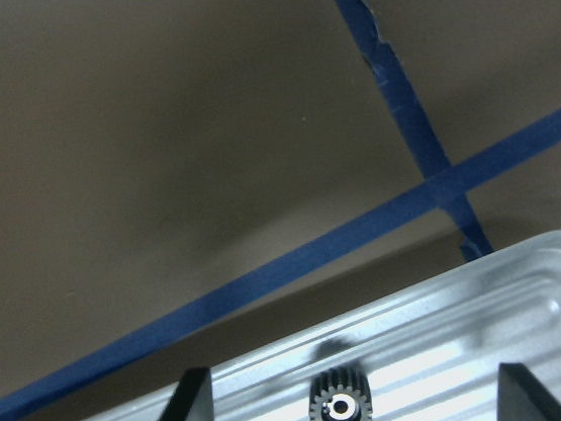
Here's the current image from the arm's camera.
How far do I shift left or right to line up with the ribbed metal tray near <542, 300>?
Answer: 6.6 cm to the right
